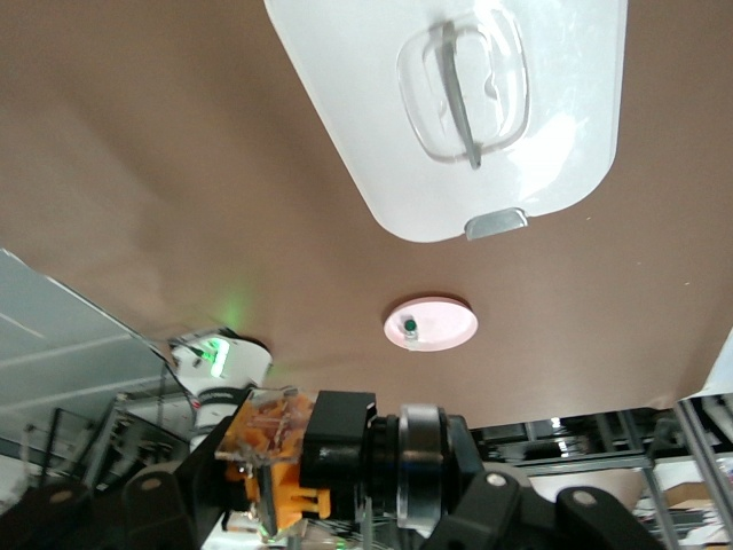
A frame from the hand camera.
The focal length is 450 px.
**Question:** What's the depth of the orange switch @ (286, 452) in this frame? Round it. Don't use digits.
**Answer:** Twelve centimetres.

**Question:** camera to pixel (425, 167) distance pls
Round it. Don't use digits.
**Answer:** Forty-one centimetres.

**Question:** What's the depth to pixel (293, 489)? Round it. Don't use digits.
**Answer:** Twelve centimetres.

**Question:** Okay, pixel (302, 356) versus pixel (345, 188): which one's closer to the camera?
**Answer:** Pixel (345, 188).

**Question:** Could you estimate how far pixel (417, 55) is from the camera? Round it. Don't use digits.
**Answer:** Thirty-three centimetres.

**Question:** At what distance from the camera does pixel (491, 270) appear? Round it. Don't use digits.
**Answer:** Seventy-seven centimetres.

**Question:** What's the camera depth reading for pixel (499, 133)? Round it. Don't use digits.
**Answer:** Thirty-nine centimetres.

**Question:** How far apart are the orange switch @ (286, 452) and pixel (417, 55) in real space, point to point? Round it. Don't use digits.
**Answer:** Thirty-one centimetres.

